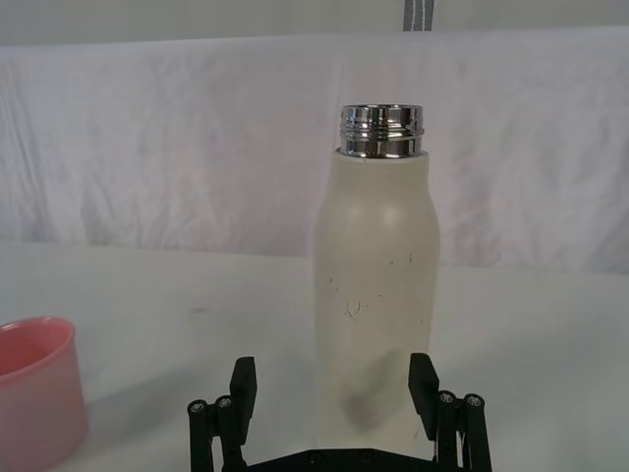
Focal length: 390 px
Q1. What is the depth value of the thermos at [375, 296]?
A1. 17.9 cm

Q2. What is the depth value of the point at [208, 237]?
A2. 63.6 cm

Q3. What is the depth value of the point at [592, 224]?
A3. 54.4 cm

